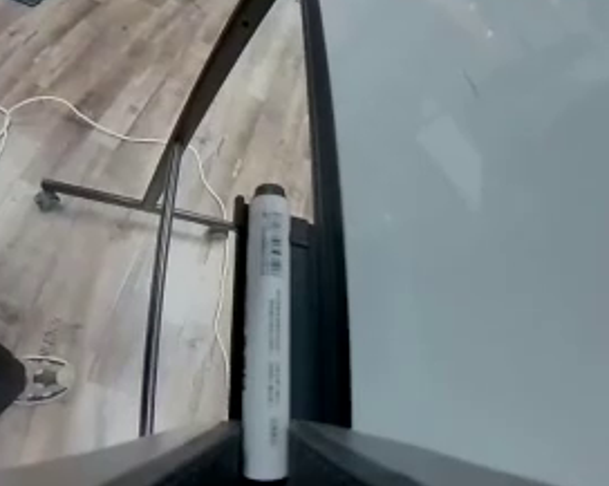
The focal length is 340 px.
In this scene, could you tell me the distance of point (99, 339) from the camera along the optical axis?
0.75 meters

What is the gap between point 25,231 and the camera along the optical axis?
71.1cm

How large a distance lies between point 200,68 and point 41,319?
1065 mm

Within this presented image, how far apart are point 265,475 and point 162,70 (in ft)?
4.41

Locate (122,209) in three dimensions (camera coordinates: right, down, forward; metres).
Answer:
(-0.520, -0.101, 0.889)

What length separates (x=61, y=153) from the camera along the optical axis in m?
0.82

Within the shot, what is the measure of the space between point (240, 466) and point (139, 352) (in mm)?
842

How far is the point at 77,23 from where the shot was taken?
3.145 ft

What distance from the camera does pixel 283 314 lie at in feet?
0.42

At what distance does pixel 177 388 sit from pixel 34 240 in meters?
0.56

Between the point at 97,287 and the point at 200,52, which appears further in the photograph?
the point at 200,52

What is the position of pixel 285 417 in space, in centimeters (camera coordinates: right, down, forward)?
(-0.6, 6.2, 11.2)

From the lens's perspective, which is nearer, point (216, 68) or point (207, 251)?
point (216, 68)

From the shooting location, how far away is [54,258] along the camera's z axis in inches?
29.18

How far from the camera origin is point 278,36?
1.58 meters

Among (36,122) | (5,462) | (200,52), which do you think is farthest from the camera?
(200,52)

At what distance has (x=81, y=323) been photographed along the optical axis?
738 mm

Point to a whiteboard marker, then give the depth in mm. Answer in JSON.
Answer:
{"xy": [265, 334], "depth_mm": 122}
